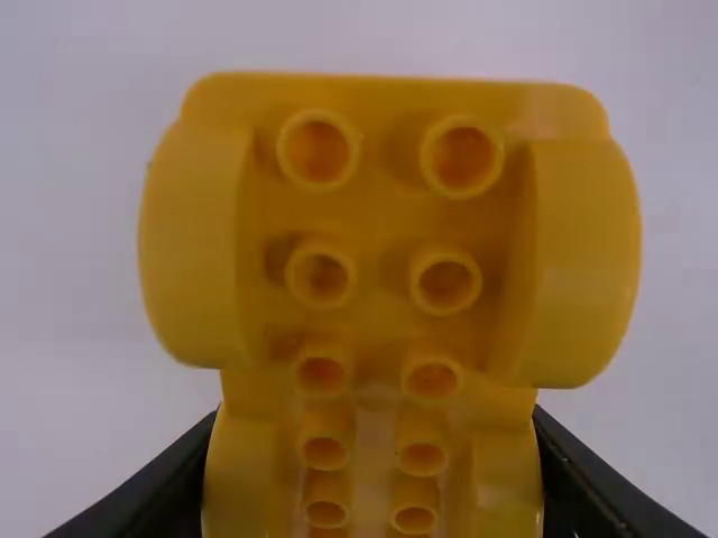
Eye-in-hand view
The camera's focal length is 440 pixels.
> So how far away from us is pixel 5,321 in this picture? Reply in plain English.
Relative to the camera, pixel 5,321 sits at a depth of 17 centimetres.
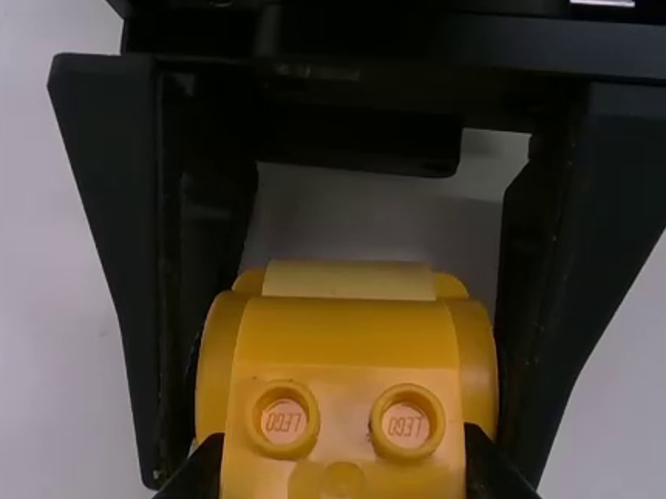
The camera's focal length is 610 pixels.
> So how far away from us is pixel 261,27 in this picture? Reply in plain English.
Relative to the camera, pixel 261,27 sits at a depth of 9 centimetres.
